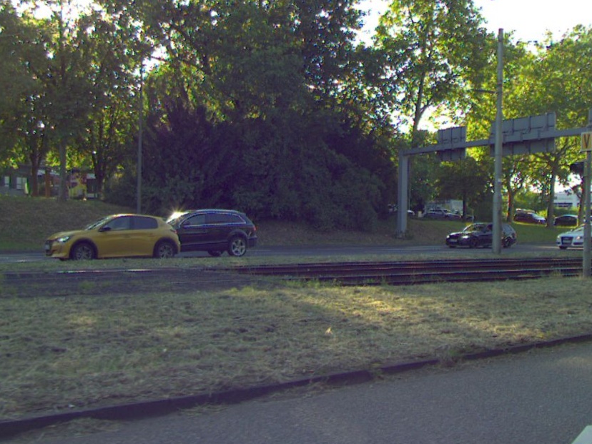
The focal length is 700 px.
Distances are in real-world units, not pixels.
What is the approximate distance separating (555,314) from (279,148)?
37.5m

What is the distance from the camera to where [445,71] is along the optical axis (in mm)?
47506

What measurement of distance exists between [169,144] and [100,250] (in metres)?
22.7

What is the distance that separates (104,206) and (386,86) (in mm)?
19952

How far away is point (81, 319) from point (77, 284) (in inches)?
157

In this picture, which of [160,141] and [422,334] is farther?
[160,141]

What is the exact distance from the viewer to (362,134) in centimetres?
5603

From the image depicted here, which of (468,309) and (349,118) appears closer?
(468,309)

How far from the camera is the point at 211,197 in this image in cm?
4038

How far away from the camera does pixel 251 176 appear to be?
145 feet

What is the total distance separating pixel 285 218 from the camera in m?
45.5

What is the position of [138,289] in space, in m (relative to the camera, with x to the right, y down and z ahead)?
(-2.72, 1.10, 11.95)

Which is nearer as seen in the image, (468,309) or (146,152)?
(468,309)

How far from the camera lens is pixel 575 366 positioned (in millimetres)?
7376

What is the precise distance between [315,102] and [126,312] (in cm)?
4943

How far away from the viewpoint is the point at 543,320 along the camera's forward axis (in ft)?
30.2

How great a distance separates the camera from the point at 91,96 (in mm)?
37912

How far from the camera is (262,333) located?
807 cm

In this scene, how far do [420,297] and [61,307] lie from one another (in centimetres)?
549

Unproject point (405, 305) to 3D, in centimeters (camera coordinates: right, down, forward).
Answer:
(160, 118, 1051)

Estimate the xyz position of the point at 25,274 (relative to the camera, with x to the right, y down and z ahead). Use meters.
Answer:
(-5.89, 1.09, 15.00)

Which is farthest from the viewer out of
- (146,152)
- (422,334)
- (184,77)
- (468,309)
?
(184,77)

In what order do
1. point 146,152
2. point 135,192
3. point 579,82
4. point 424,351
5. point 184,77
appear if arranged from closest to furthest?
point 424,351 < point 135,192 < point 146,152 < point 184,77 < point 579,82
